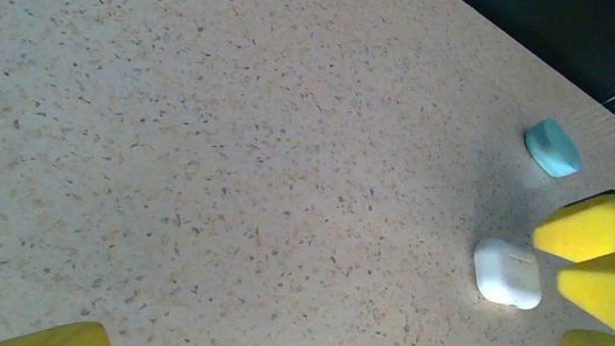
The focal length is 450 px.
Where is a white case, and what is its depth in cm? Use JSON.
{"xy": [507, 274], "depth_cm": 29.9}
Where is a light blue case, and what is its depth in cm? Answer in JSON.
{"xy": [551, 148], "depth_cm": 41.3}
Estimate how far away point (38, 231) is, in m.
0.169
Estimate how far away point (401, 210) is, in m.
0.292
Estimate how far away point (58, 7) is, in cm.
20.7
